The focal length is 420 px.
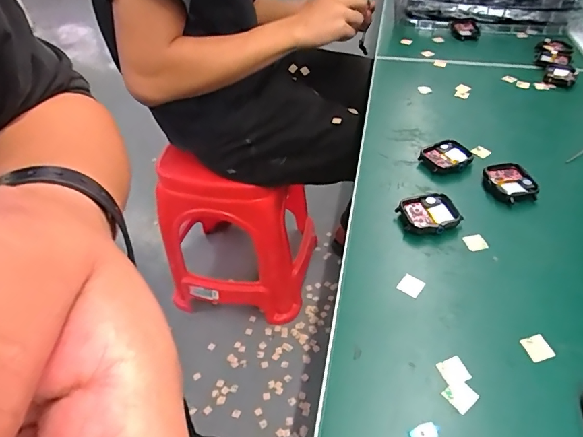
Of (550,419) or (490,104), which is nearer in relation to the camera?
(550,419)

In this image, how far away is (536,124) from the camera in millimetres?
434

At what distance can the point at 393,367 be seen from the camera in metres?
0.244

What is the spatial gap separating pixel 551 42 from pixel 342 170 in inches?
15.98

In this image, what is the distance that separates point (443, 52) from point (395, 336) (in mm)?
465

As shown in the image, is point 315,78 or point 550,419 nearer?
point 550,419

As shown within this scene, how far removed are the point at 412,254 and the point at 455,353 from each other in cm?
8.4

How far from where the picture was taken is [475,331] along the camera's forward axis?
254mm

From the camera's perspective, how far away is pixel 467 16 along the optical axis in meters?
0.629

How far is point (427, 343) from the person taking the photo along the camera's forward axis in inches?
9.92

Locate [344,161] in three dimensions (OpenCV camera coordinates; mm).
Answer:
(103, -107, 781)

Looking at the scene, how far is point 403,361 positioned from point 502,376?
0.058m

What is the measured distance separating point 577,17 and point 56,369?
77.8 centimetres

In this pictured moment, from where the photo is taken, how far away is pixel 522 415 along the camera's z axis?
0.710ft

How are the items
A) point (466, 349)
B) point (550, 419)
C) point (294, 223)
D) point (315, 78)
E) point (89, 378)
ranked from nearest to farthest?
1. point (89, 378)
2. point (550, 419)
3. point (466, 349)
4. point (315, 78)
5. point (294, 223)

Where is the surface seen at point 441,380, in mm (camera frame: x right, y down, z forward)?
(88, 94, 234)

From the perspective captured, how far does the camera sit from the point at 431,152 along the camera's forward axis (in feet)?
1.262

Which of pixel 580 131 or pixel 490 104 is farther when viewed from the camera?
pixel 490 104

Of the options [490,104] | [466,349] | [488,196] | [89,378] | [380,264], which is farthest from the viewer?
[490,104]

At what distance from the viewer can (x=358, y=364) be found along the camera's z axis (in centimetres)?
24.8

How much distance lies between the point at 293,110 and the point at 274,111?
35 mm

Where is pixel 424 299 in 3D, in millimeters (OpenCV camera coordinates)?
(91, 56, 275)

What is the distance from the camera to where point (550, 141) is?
0.408m
